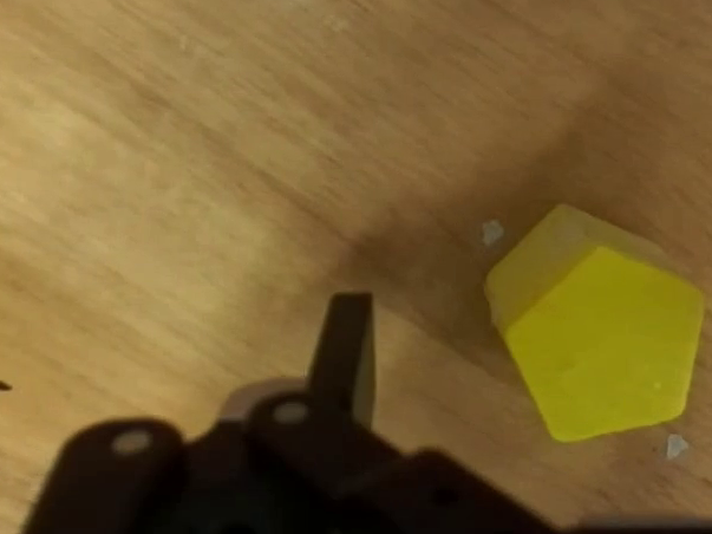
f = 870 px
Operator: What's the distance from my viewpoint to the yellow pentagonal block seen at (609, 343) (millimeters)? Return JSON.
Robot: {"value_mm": 159}
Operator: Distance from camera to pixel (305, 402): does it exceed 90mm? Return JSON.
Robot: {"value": true}
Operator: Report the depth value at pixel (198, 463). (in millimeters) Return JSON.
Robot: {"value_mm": 114}
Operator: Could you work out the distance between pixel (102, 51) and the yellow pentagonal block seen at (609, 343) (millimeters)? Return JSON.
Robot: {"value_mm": 123}
